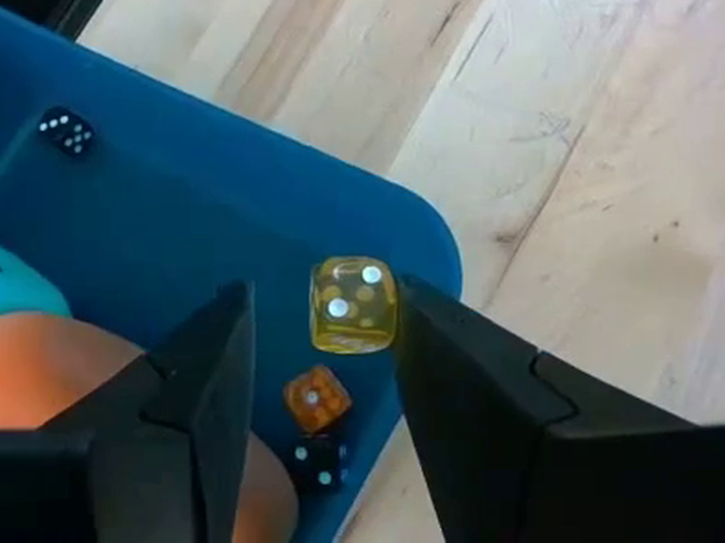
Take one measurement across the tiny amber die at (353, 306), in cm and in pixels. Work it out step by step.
Real size ≈ 1.6 cm
Edges: (353, 258), (353, 352)
Apparent size = 352 - 258 = 94 px
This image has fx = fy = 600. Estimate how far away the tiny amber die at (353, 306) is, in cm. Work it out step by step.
Depth = focal length * real size / apparent size = 600 * 1.6 / 94 = 10.2 cm
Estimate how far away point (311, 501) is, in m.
0.154
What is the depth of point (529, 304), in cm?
16.5
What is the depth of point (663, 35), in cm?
17.7
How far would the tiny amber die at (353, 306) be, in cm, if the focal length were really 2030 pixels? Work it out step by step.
Depth = focal length * real size / apparent size = 2030 * 1.6 / 94 = 34.6 cm
